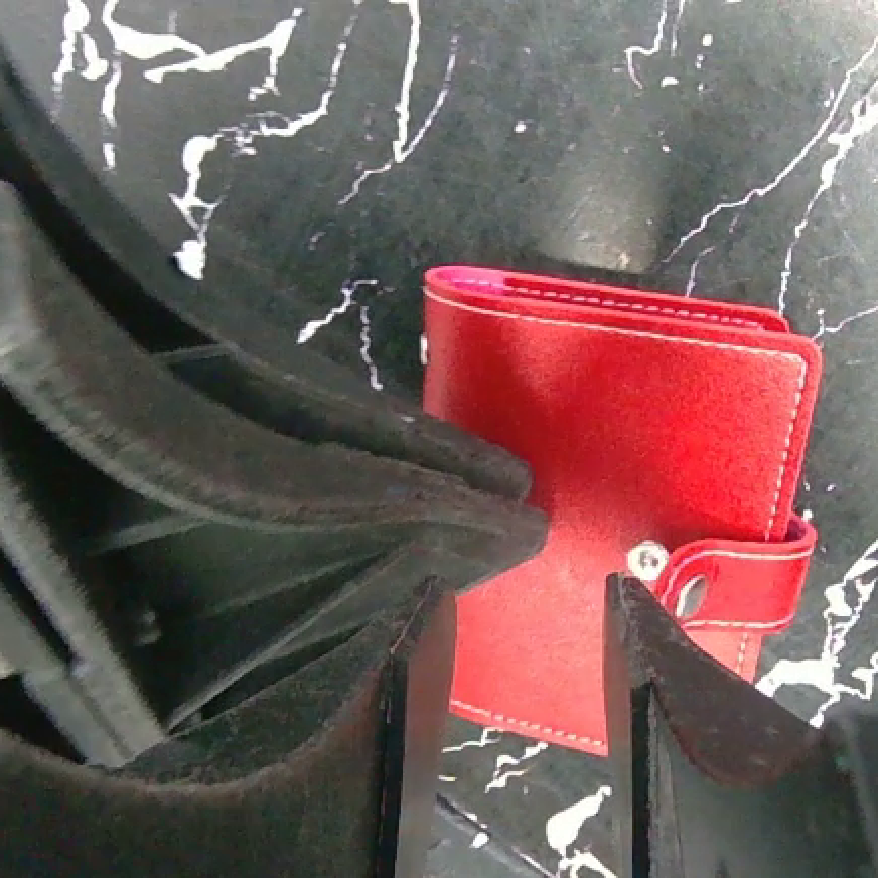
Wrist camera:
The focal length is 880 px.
What's the approach-axis offset to the red card holder at x=641, y=391 from the fingertips? I need it in millimeters.
39 millimeters.
Camera view: the red card holder at x=641, y=391 left or right of the gripper?
Right.
